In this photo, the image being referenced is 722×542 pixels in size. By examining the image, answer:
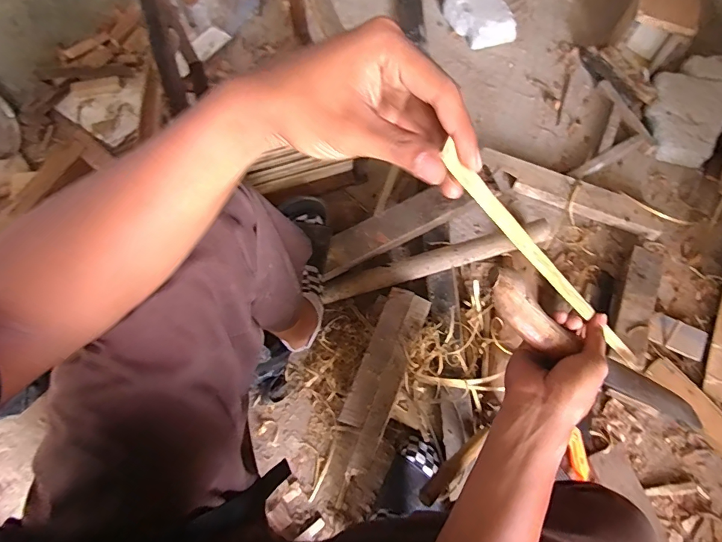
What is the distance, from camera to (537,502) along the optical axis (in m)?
0.34

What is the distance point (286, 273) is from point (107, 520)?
0.964 ft

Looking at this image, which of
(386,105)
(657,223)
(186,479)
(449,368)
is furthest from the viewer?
(657,223)

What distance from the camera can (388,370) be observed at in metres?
0.75

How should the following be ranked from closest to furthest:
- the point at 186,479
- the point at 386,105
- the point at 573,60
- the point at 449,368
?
1. the point at 386,105
2. the point at 186,479
3. the point at 449,368
4. the point at 573,60

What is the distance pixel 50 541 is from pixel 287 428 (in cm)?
44.4

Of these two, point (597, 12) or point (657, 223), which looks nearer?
point (657, 223)

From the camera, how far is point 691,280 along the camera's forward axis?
84.6 cm

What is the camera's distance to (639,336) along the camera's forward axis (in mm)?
770

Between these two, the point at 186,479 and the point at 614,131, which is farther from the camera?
the point at 614,131

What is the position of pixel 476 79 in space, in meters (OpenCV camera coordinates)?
(0.280, -0.461, 1.025)

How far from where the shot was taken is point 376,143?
239 mm

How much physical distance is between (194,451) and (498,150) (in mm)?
844

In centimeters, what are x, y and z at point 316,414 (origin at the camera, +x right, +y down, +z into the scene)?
(-8.1, 26.7, 81.6)

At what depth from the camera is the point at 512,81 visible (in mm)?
1020

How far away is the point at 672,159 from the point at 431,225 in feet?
1.90

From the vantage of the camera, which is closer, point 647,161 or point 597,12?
point 647,161

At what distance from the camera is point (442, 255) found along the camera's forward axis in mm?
825

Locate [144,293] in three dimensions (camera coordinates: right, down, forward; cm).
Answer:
(-15.7, 1.6, 33.2)

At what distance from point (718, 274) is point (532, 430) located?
2.546 feet

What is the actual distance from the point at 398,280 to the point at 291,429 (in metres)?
0.34

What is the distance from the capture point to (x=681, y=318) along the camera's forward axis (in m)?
0.83

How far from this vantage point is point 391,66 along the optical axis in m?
0.23
